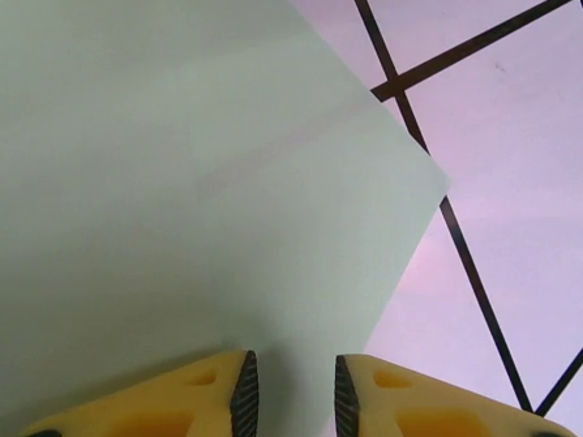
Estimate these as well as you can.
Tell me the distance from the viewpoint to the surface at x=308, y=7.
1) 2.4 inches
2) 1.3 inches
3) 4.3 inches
3
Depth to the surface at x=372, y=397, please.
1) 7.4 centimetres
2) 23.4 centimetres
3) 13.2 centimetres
1
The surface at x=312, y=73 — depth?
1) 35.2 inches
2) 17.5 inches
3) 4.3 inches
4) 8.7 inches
3
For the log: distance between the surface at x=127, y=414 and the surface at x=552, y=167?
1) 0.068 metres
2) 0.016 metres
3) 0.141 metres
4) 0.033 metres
3
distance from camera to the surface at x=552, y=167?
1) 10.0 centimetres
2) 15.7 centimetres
2
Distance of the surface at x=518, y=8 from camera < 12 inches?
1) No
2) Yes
2
